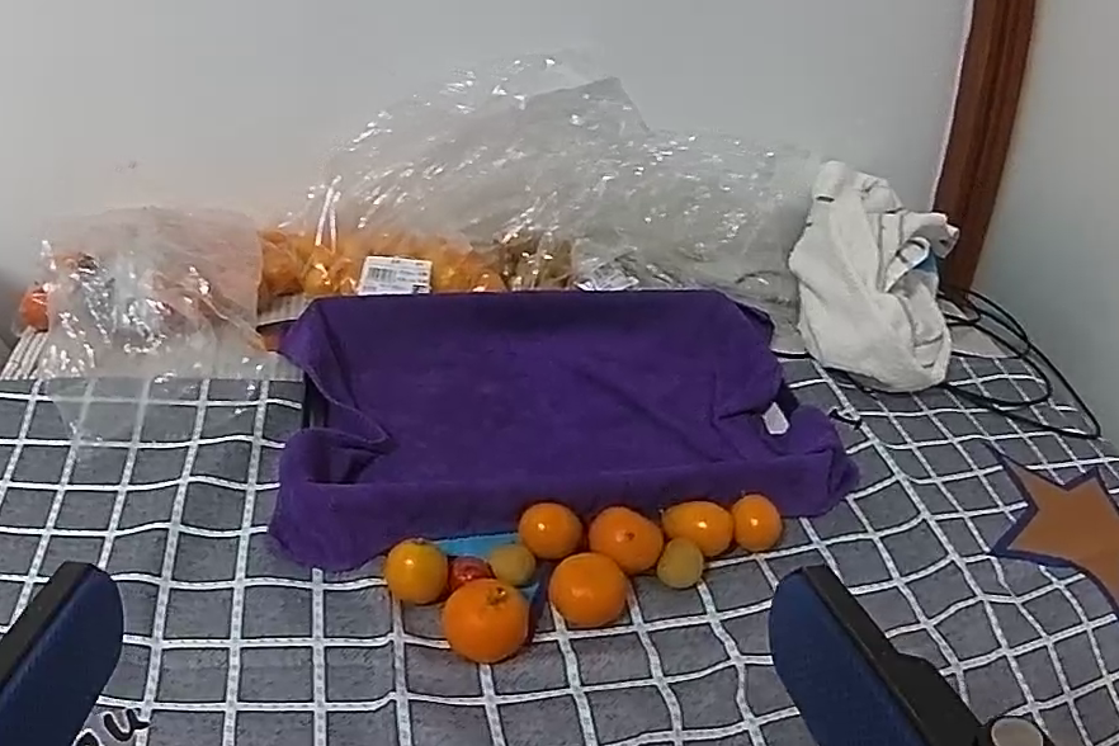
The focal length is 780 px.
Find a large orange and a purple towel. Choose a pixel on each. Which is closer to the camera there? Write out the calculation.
Large orange: pixel (589, 591), depth ≈ 38.0 cm
Purple towel: pixel (462, 409), depth ≈ 53.3 cm
Depths: 38.0 < 53.3
Closer: large orange
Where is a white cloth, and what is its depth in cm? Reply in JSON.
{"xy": [864, 260], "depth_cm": 57.0}
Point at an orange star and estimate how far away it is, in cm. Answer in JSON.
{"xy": [1076, 523], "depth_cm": 42.1}
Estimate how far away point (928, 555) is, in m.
0.410
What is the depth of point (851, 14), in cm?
66.4
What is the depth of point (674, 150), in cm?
66.1
